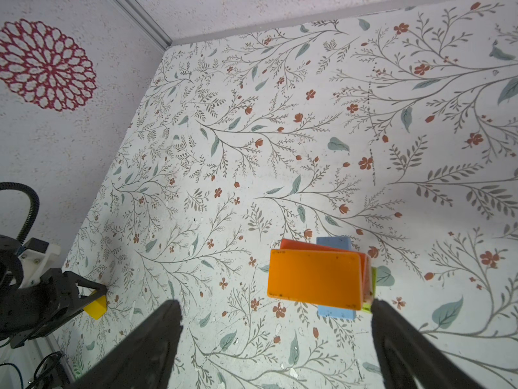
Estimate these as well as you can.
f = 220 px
Q1. Estimate, in the real 3D scene, the distance from the orange bar at <365, 261> to the yellow block at <314, 277>. Measure in centimeters. Roughly is fine. Tell me briefly.
A1. approx 4 cm

Q2. Can u tell how long the yellow block at <314, 277> is
Measure in centimeters. Roughly is fine. Tell me briefly.
A2. Roughly 6 cm.

Q3. Find the depth of the yellow block at <314, 277>. Measure in centimeters. Roughly is fine. Tell me briefly.
A3. 13 cm, roughly.

